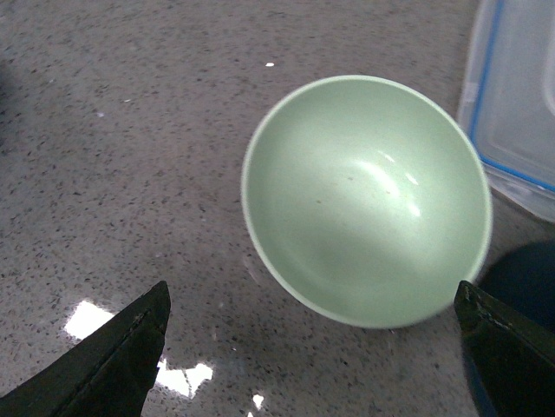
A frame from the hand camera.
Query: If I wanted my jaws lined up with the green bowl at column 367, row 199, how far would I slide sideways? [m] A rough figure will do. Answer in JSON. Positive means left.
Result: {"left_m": -0.05}
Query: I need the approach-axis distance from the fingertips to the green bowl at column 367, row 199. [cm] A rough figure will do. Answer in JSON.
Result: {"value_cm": 12}
